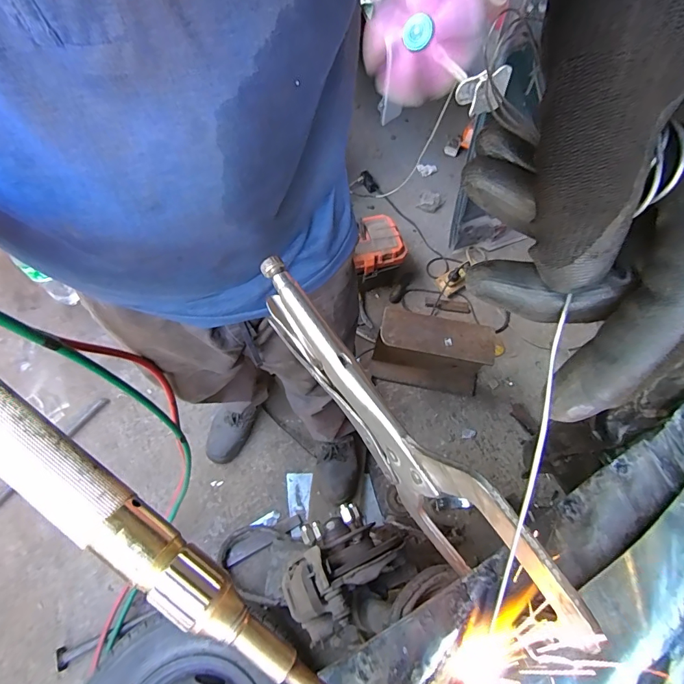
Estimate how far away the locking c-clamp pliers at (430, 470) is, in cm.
24.2
